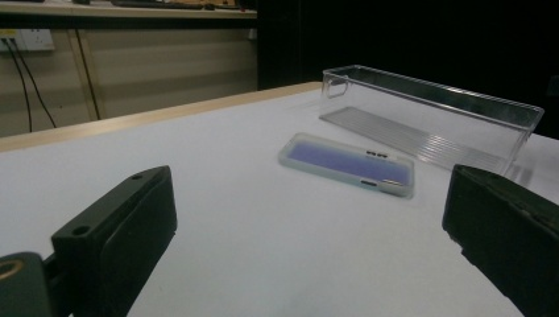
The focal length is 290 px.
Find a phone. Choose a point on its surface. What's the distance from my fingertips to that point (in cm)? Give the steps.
Where the fingertips would meet: pixel (306, 175), depth: about 11.2 cm
Phone: pixel (373, 169), depth: about 31.9 cm
Forward = object depth - fingertip depth = 31.9 - 11.2 = 20.7 cm
Right of the fingertips: about 9.6 cm
Down from the fingertips: about 0.7 cm
Straight-line distance = sqrt(forward^2 + right^2 + down^2) = sqrt(20.7^2 + 9.6^2 + 0.7^2) = 22.8 cm
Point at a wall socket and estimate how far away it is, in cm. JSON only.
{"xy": [33, 38], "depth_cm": 103.4}
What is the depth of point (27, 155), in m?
0.29
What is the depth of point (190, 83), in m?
1.60
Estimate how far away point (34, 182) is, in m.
0.25
